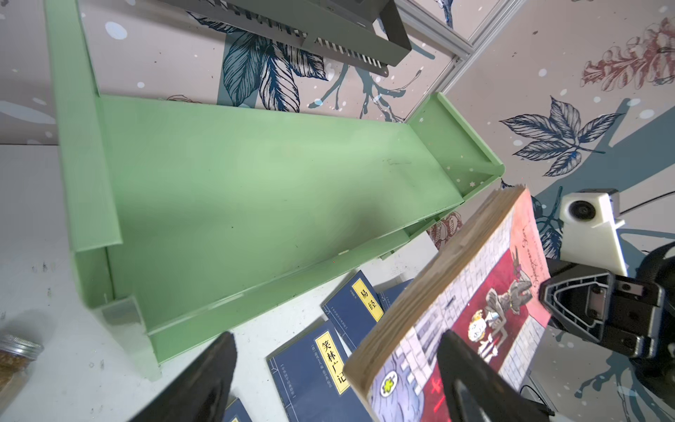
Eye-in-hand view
shift to point the fingers at the navy book at <317, 394>: Left: 1 inch, then down: 14 inches
the navy book at <317, 394> range from camera: 16 inches
